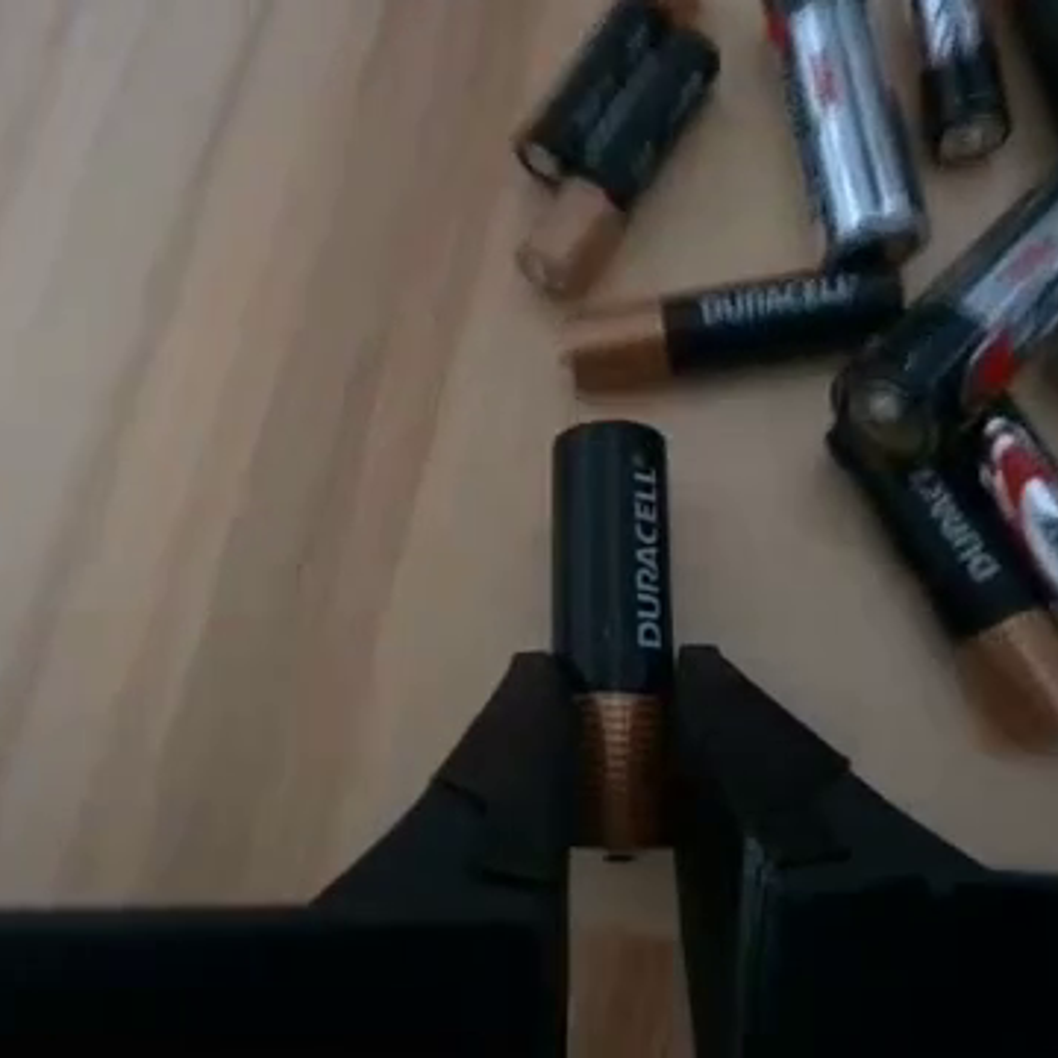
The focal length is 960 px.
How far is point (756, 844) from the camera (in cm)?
6.4
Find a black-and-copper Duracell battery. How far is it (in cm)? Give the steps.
Position in the image: (612, 601)
Edges: (614, 421), (614, 853)
Size in the image = 853 - 421 = 432 px
True size ≈ 4.7 cm
Distance = focal length · true size / size in the image = 960 · 4.7 / 432 = 10.4 cm
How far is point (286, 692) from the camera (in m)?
0.124
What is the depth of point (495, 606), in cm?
12.3
